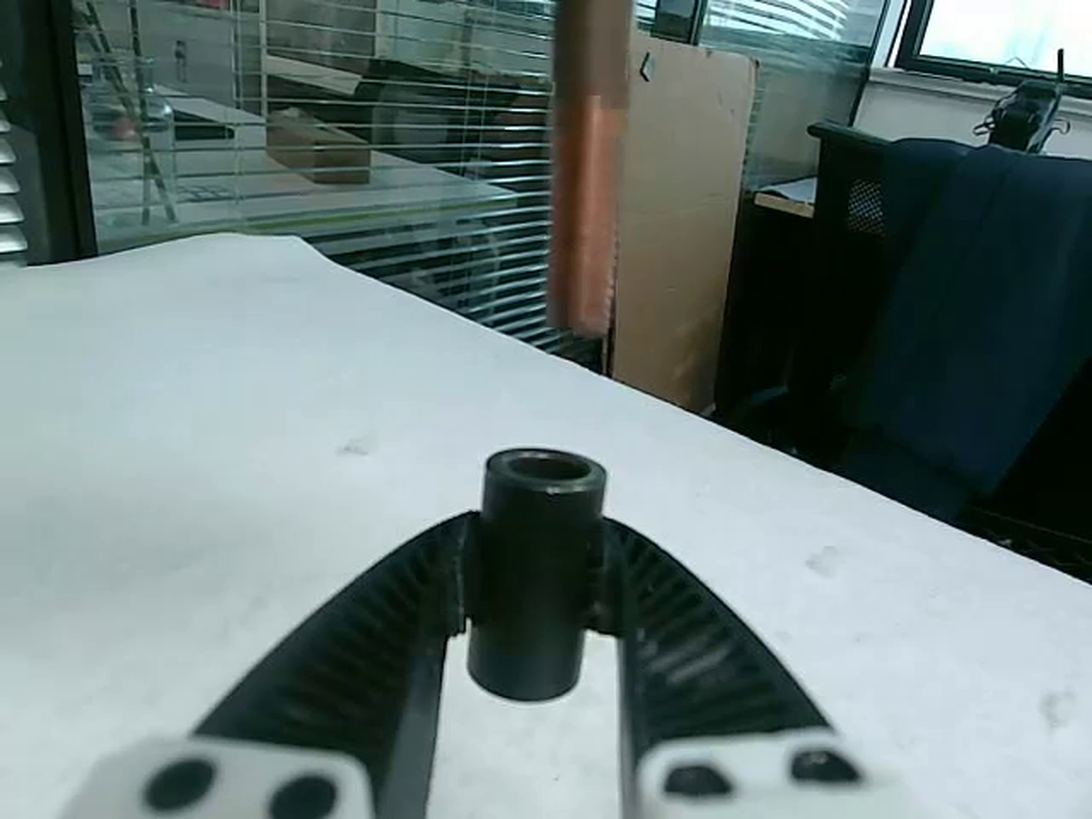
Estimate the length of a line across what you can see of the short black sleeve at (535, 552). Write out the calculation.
Physical size ≈ 4.3 cm
Edges: (525, 700), (542, 449)
Size in pixels = sqrt((542 - 525)^2 + (700 - 449)^2) = 252 px
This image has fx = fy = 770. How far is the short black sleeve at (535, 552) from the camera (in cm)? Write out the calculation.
Distance from the camera = focal length * physical size / size in pixels = 770 * 4.3 / 252 = 13.1 cm
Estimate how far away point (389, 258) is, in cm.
83.3
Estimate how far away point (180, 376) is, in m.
0.452
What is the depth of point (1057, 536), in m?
0.494
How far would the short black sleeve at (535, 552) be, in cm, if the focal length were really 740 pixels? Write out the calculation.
Distance from the camera = focal length * physical size / size in pixels = 740 * 4.3 / 252 = 12.6 cm
